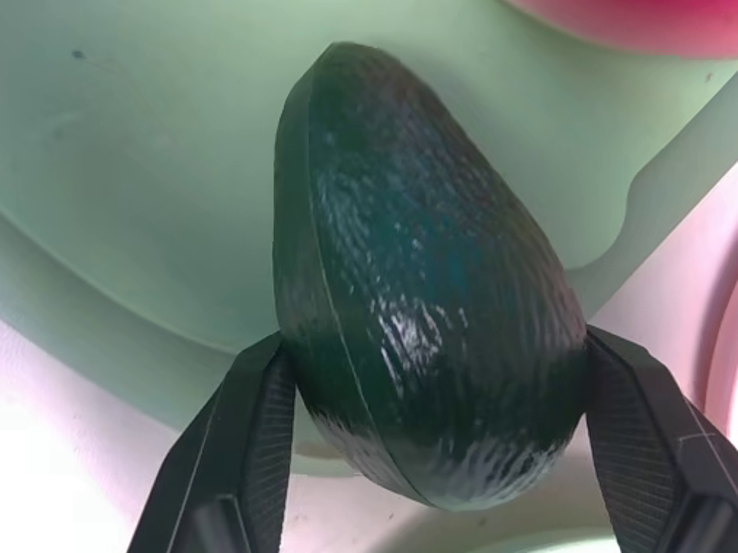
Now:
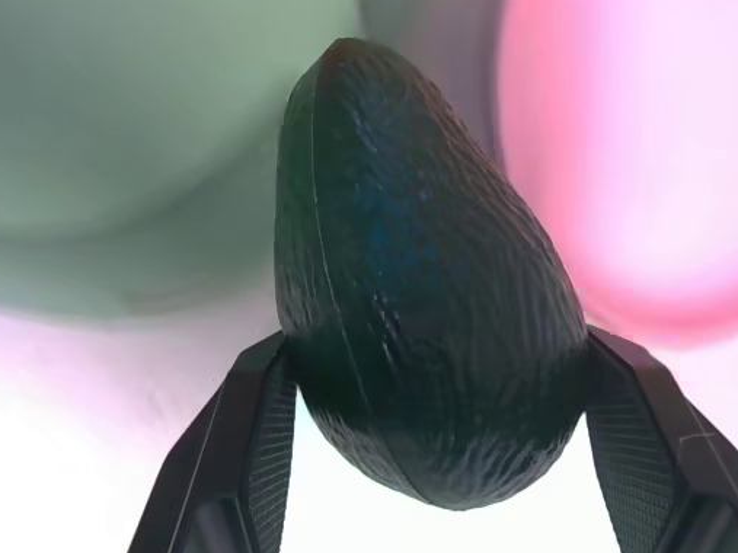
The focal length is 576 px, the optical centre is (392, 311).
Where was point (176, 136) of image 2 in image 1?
hidden
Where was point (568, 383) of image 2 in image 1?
on the gripper
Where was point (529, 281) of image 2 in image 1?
on the gripper
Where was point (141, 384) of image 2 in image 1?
hidden
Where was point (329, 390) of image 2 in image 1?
on the gripper
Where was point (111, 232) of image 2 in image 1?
hidden
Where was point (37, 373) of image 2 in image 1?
hidden
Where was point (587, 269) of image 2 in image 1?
out of view
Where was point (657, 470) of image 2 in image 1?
on the gripper
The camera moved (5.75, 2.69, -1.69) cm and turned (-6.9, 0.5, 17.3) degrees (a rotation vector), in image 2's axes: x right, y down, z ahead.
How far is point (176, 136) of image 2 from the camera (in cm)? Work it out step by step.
In image 1: hidden, so can't triangulate
Depth by eye ≈ 16.4 cm
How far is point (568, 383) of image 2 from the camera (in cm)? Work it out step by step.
In image 1: it moves with the camera, so can't triangulate
Depth by eye ≈ 11.4 cm
